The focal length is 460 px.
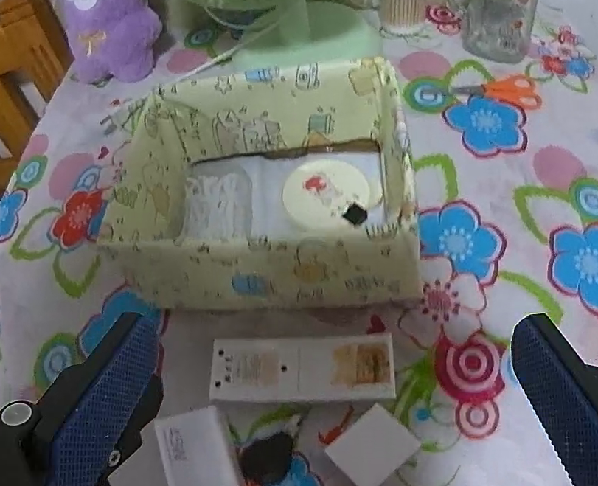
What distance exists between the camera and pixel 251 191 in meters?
0.381

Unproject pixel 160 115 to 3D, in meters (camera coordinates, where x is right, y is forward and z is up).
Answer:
(-0.114, 0.348, 0.101)

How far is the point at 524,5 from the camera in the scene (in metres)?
0.371

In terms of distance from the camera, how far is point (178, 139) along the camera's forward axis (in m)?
0.370

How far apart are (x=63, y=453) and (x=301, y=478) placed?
233 millimetres

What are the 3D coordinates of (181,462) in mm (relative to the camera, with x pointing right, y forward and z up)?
(-76, 257, -139)

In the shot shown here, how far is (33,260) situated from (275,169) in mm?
257

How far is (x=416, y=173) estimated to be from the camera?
38.1 cm

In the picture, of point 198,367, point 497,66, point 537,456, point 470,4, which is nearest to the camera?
point 537,456

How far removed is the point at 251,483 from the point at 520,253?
0.845 ft

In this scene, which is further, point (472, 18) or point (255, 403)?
point (472, 18)

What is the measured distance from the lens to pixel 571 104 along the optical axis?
0.397 metres

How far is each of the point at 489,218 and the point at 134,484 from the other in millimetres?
339

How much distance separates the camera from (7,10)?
1.554 feet

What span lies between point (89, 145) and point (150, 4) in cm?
22.6

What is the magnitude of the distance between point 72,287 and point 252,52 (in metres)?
0.317

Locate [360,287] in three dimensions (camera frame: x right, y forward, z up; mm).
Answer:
(39, 288, -29)

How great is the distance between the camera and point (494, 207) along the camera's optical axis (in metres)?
0.349

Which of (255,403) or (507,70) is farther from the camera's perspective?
(507,70)

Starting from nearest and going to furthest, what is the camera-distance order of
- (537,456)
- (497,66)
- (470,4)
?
(537,456) → (470,4) → (497,66)

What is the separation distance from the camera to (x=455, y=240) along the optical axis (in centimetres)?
34.0

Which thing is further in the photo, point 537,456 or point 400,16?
point 400,16

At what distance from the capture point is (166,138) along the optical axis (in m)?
0.353
